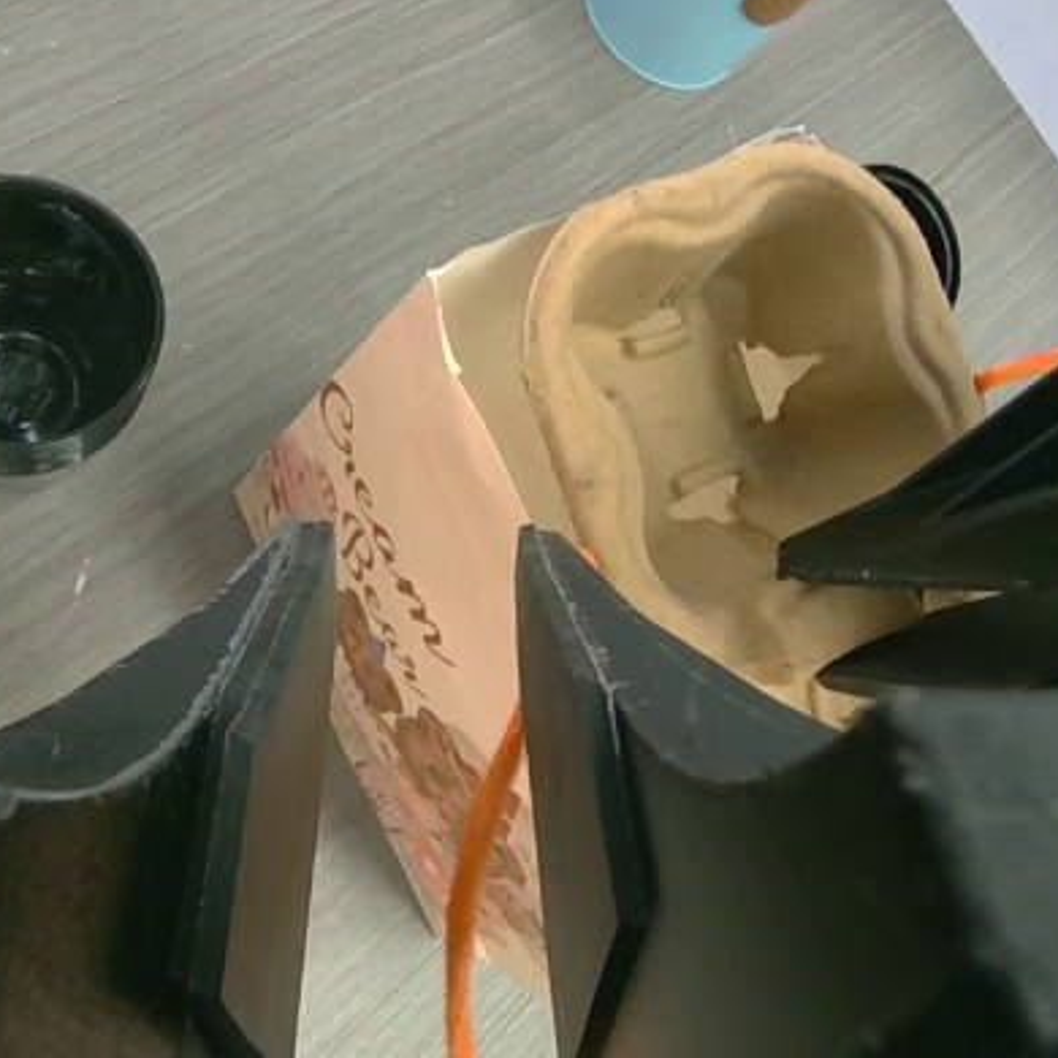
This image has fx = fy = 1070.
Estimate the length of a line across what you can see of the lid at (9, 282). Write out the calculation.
Physical size ~ 9.4 cm
Edge pixels: (9, 174), (9, 476)
Size in the image = 476 - 174 = 302 px
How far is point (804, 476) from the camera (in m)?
0.262
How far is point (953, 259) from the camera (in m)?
0.540
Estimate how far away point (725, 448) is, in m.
0.269
